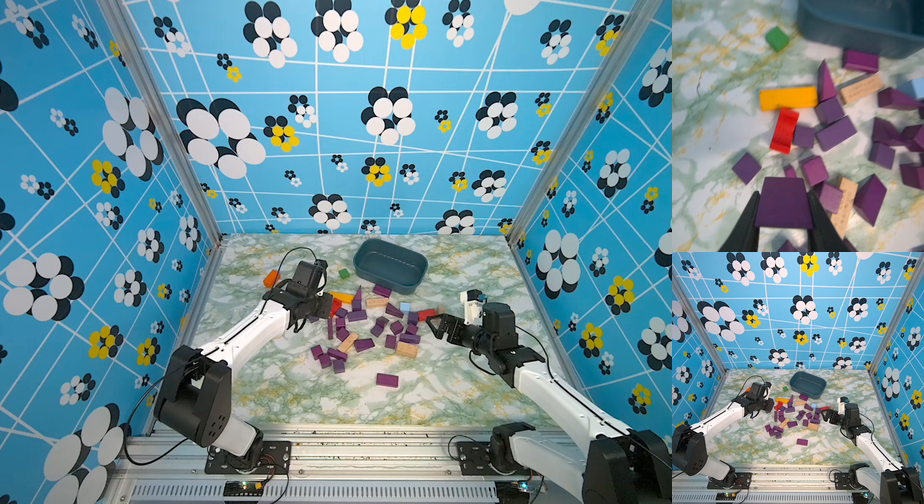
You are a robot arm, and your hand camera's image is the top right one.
Operator: Work out how long the red arch near (x=784, y=130) is.
Robot: It measures roughly 5.8 cm.
Operator: Could you tell me the width of the green cube near (x=777, y=39)?
Robot: Around 3.6 cm across.
Operator: Is the breadth of the red arch near (x=784, y=130) smaller than 1 cm?
Robot: Nope.
